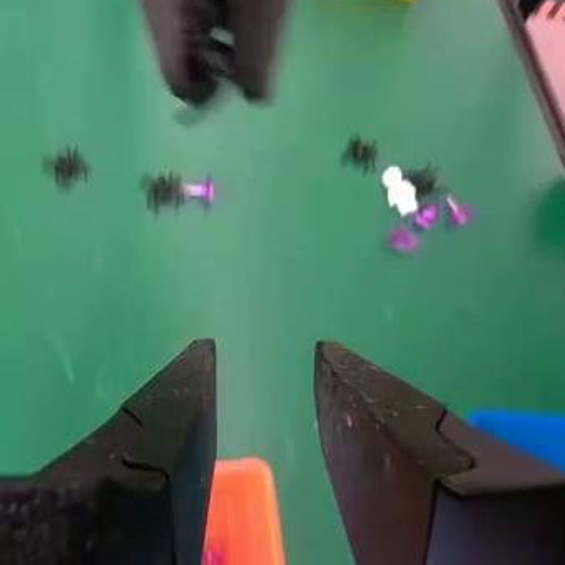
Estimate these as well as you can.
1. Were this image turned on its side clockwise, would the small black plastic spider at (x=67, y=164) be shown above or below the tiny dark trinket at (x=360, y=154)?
above
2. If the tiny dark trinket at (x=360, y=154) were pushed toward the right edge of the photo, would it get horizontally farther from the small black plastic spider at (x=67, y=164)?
yes
